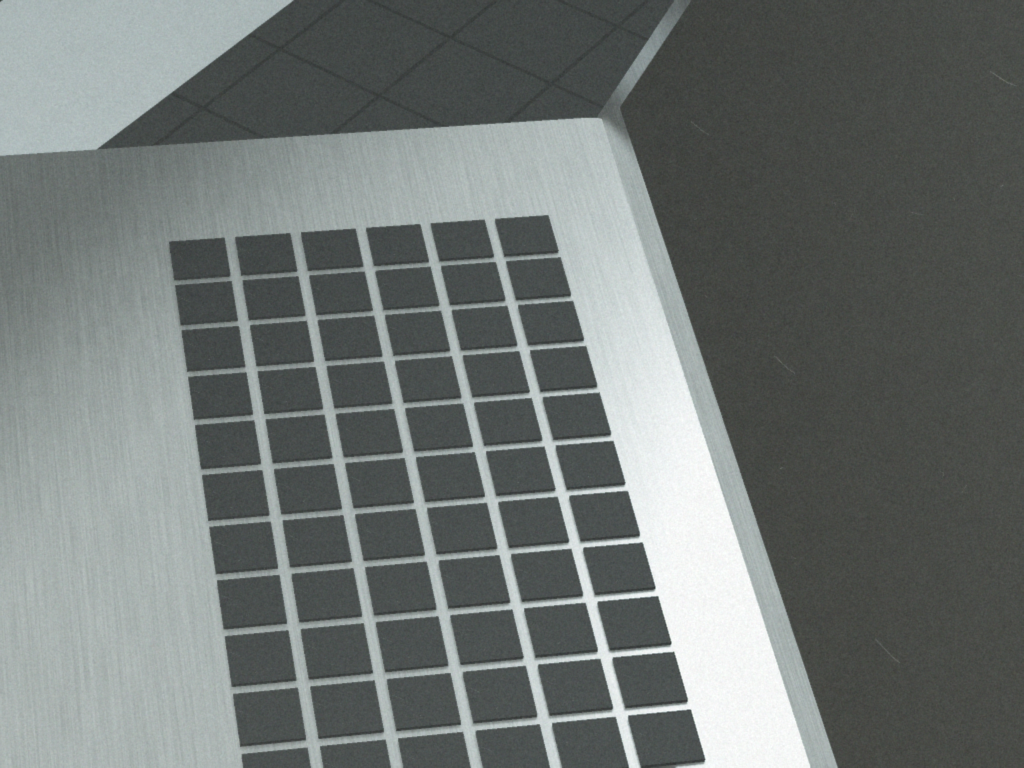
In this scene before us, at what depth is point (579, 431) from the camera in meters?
0.78

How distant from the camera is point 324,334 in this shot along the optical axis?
80.1cm

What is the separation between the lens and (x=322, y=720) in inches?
27.55

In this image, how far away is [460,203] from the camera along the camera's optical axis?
0.85 meters

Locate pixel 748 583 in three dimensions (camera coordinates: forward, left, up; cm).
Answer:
(74.3, -6.1, -5.1)

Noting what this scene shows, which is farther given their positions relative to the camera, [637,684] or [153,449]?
[153,449]

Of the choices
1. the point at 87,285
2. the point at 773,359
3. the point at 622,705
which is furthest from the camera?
the point at 87,285

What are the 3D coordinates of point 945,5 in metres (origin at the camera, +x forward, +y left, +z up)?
(0.729, -0.110, 0.096)

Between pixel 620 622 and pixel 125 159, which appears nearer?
pixel 620 622

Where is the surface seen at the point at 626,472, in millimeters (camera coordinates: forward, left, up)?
(770, -31, -24)

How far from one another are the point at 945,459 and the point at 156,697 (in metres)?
0.20

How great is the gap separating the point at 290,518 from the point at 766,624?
0.415 ft

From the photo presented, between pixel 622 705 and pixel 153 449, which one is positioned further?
pixel 153 449

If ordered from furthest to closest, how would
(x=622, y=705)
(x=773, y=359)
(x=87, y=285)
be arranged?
(x=87, y=285) → (x=773, y=359) → (x=622, y=705)

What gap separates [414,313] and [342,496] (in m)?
0.07

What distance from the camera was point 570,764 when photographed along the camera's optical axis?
694 millimetres

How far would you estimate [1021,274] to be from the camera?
67.3cm

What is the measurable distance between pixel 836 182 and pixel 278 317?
6.41 inches

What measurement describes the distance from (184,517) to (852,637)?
0.18 meters

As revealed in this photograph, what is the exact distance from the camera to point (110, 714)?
0.70 m

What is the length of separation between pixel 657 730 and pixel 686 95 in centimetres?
21.5

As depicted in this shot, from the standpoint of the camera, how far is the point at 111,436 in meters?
0.77

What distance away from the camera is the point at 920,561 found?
0.68 metres
